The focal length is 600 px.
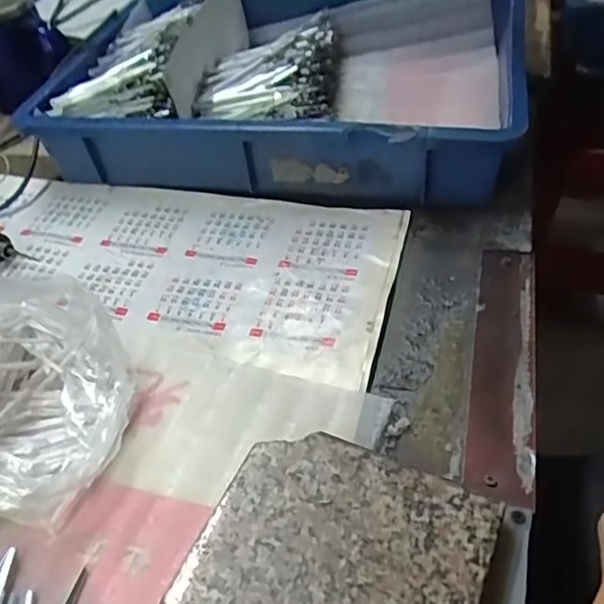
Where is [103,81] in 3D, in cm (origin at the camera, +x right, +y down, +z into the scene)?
(-19.0, -21.0, 56.8)

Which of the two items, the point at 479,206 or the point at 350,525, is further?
the point at 479,206

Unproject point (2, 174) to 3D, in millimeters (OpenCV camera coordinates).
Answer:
(-308, -130, 607)

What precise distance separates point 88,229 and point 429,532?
0.40m

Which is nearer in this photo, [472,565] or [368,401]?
[472,565]

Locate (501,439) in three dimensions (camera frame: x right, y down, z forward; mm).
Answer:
(114, 79, 343)

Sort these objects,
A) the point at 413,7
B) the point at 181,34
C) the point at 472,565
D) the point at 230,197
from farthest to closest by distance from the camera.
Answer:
the point at 413,7 → the point at 181,34 → the point at 230,197 → the point at 472,565

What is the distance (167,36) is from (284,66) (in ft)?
0.45

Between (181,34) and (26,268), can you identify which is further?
(181,34)

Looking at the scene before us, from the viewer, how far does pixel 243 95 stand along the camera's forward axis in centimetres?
53.9

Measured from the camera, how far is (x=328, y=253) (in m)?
0.48

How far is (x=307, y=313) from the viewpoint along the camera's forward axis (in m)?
0.43

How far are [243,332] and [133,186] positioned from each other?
0.23m

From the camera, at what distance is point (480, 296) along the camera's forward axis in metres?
0.42

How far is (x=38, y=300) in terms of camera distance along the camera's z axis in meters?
0.37

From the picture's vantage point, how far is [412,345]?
402 mm

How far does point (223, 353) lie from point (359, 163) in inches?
7.59

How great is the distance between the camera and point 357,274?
0.46 meters

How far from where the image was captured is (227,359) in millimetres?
406

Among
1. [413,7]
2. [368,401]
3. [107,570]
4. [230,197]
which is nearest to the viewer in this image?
[107,570]

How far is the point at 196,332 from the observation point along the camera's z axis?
17.01 inches

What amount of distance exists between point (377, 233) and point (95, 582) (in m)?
0.32

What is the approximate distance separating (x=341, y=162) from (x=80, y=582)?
35.2cm
